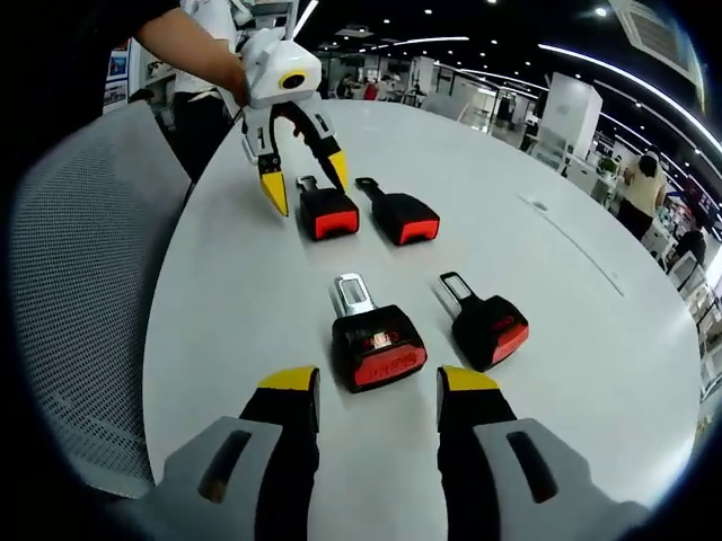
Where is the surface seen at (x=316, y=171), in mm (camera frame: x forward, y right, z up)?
(386, -93, 169)

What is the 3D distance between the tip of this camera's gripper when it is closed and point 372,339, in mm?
23

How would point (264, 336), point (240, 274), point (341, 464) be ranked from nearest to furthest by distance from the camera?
point (341, 464)
point (264, 336)
point (240, 274)

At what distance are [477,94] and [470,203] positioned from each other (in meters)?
5.61

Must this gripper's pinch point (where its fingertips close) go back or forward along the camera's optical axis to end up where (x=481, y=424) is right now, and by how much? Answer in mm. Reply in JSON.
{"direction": "back", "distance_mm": 63}

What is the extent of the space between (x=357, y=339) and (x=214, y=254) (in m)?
0.18

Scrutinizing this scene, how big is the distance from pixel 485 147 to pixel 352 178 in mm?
657

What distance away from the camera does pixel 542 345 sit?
17.5 centimetres

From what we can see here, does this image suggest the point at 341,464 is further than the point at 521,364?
No

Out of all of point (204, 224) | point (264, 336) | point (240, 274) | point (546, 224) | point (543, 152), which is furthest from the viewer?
point (543, 152)

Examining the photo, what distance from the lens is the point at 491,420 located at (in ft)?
0.20

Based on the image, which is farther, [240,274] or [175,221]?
[175,221]

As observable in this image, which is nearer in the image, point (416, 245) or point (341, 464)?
point (341, 464)

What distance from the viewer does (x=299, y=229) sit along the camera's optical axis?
0.845ft

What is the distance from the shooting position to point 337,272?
217 millimetres

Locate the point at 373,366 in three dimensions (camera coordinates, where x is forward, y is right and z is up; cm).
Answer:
(12.9, 0.2, -5.6)

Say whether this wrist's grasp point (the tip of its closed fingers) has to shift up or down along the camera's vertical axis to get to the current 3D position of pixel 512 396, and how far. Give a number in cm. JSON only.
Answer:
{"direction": "down", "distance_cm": 3.5}

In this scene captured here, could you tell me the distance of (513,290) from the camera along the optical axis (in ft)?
0.74

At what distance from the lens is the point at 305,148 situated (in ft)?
1.61

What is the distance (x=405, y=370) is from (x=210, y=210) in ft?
1.04

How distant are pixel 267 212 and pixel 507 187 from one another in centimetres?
49.2

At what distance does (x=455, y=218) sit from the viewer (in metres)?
0.32

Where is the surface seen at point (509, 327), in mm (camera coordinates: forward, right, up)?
(151, 102, -43)

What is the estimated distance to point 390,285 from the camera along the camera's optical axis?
0.691 feet

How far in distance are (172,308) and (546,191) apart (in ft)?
2.73

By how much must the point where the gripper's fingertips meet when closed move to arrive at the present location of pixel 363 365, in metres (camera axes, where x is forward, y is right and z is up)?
(0.001, -0.007, 0.008)

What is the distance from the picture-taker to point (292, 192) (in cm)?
32.3
